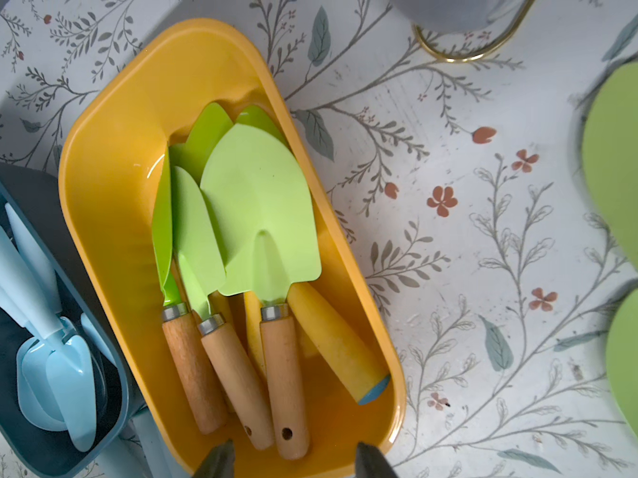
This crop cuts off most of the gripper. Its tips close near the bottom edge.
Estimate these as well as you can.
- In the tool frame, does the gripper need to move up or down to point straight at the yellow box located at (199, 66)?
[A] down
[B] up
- [B] up
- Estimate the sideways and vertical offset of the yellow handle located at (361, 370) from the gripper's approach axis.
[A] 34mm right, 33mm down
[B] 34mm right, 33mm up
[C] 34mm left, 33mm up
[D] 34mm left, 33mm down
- [A] 34mm right, 33mm down
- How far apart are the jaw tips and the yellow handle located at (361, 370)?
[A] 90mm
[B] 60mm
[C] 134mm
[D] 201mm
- [A] 90mm
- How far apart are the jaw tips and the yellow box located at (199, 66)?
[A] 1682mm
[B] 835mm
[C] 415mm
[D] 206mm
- [D] 206mm
